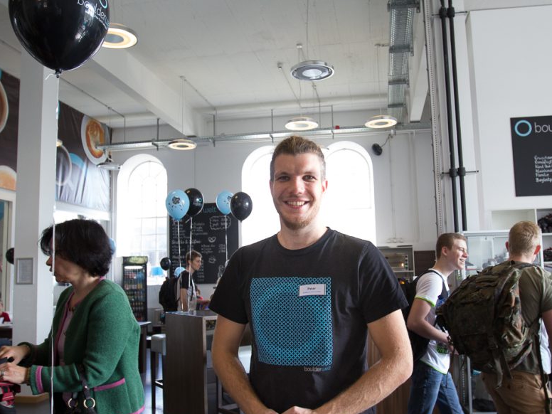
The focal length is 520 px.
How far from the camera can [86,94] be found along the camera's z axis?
35.2 feet

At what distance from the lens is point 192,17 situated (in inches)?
307

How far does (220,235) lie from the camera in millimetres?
12038

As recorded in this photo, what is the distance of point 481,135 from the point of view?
5.68m

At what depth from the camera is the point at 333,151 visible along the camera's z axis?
475 inches

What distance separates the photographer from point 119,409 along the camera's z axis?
2008 millimetres

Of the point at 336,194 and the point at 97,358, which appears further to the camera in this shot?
the point at 336,194

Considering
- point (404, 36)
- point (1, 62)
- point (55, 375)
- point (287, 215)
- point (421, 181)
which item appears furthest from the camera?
point (421, 181)

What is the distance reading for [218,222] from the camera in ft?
39.8

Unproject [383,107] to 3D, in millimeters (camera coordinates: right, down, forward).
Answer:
(2421, -2240, 11715)

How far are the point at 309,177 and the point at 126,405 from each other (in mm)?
1179

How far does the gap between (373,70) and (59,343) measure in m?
8.80

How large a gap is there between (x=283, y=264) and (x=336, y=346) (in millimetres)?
294

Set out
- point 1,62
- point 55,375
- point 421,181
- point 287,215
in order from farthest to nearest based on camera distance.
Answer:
1. point 421,181
2. point 1,62
3. point 55,375
4. point 287,215

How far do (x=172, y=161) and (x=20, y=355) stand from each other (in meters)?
10.7

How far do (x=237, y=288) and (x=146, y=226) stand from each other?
11631mm

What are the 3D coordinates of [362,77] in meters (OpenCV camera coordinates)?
(1.69, -2.54, 10.25)

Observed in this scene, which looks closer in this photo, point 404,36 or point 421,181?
point 404,36

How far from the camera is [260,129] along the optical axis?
40.1 feet

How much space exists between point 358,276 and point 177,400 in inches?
134

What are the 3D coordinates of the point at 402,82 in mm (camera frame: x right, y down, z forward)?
(2176, -2135, 8937)

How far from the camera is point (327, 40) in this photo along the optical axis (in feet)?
28.3

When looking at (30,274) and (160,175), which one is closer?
(30,274)
